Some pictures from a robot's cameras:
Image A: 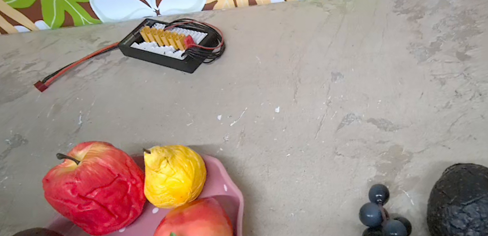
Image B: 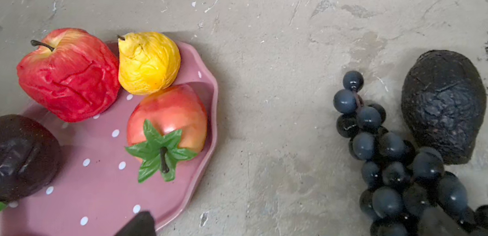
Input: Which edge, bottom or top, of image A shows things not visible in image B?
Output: top
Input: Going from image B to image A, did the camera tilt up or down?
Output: up
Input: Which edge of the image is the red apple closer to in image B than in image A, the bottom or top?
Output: top
